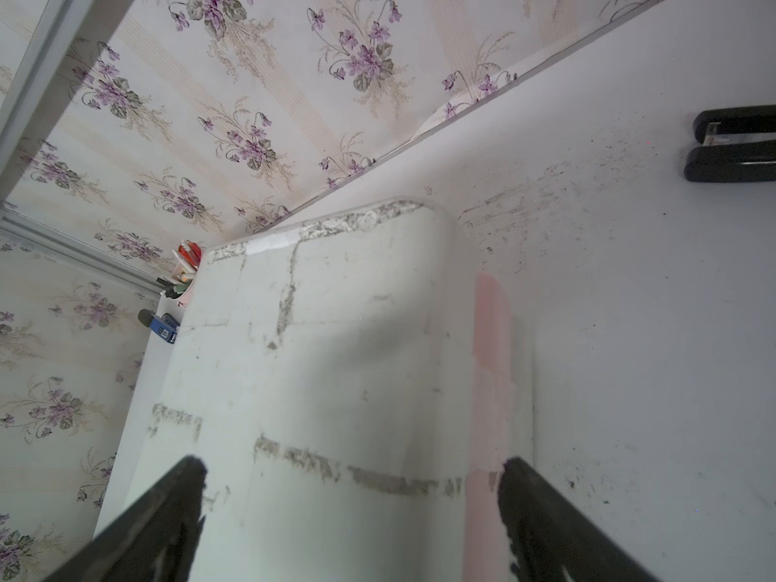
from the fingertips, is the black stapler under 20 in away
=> yes
